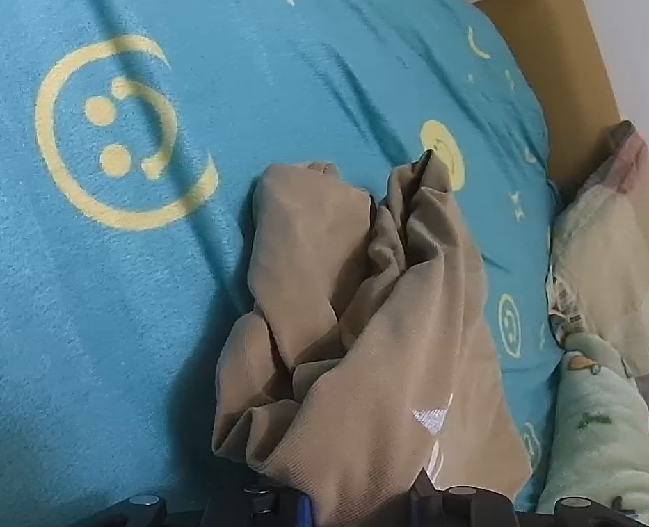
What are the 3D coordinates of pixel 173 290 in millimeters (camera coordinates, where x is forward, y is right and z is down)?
(175, -53, 9)

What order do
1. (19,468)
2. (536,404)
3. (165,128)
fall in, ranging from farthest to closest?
(536,404) → (165,128) → (19,468)

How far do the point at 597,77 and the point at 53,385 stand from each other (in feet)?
3.400

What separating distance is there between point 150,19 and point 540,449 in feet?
2.114

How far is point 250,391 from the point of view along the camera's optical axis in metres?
0.154

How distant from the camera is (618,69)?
2.973 ft

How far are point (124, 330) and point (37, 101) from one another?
8.2cm

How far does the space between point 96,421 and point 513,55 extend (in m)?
0.955

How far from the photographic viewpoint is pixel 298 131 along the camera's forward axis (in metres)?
0.255

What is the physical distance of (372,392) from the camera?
137 millimetres

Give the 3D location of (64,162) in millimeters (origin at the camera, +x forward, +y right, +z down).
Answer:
(149, -83, -35)

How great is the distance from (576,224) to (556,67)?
0.321 m

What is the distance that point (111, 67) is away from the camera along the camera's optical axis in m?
0.170

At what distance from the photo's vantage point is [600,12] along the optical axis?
88.1 cm

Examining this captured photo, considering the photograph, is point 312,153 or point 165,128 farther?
point 312,153

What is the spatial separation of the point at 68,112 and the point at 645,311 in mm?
960

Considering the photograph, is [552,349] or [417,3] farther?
[552,349]

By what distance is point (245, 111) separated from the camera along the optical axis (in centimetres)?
22.6

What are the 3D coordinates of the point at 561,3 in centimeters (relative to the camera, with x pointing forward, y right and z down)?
(83.6, 44.0, -52.5)

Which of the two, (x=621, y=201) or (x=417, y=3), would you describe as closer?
(x=417, y=3)

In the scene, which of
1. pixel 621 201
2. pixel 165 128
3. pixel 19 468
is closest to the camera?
pixel 19 468

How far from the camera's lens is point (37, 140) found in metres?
0.142

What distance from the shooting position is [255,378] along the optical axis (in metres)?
0.156
